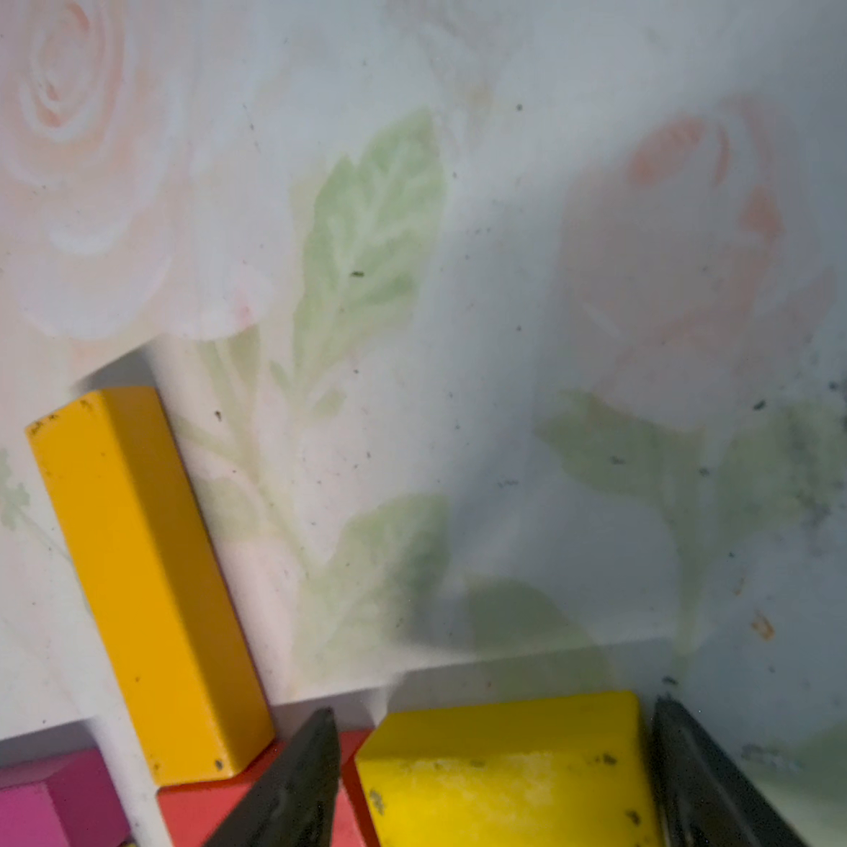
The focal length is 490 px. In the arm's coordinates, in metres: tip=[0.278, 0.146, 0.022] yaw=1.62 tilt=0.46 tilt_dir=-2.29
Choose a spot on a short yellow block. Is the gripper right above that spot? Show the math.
Short yellow block: at (503, 778)
Going straight down, the gripper lands at: (501, 720)
Error right in the image ≈ 0.003 m
Error up in the image ≈ -0.007 m
Image right, in the arm's axes = (cos(yaw), sin(yaw)) = (cos(1.62), sin(1.62)) = (-0.049, 0.999)
Image up, in the arm's axes = (-sin(yaw), cos(yaw)) = (-0.999, -0.049)
Move = error right · image right + error up · image up = 0.003 · (-0.049, 0.999) + (-0.007) · (-0.999, -0.049) = (0.007, 0.003) m
New position = tip + move = (0.278, 0.146) + (0.007, 0.003) = (0.285, 0.149) m
Length of the move = √(0.007² + 0.003²) = 0.008 m
Lined up (within 0.02 m)? 0.008 < 0.02, so yes
